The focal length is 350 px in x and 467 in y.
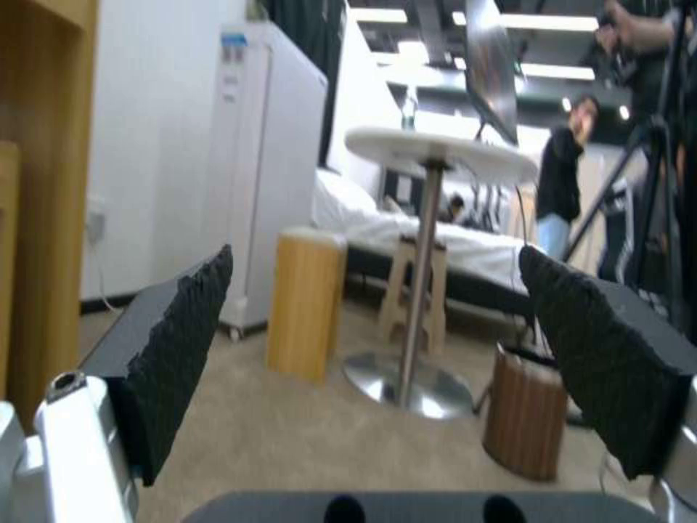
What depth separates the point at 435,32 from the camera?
5.61 metres

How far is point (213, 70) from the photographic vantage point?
1.85 meters

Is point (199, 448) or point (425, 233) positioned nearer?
point (199, 448)

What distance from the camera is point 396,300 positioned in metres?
1.87

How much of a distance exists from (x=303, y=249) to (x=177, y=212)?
2.897ft

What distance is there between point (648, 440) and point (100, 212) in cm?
172.4

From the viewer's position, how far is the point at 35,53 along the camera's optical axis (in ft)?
2.26

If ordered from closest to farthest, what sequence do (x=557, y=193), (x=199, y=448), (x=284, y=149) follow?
(x=199, y=448), (x=284, y=149), (x=557, y=193)

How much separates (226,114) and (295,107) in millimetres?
302

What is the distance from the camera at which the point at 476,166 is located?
1.25 metres

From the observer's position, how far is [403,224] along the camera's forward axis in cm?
234.0

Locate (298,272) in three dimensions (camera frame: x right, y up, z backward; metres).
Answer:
(-0.181, -0.030, -1.253)

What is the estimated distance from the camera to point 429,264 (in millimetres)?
1337

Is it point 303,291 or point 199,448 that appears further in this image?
point 303,291

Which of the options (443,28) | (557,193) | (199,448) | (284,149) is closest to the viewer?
(199,448)

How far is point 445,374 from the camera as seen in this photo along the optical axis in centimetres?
152.5

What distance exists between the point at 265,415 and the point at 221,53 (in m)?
1.11

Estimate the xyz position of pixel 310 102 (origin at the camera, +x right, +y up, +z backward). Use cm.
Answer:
(-18.4, 56.2, -167.2)

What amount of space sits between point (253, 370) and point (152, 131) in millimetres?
957

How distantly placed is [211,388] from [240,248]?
48.9 cm

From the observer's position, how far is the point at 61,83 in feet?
2.22

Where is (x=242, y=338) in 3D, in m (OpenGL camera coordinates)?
(-0.456, -0.250, -1.500)
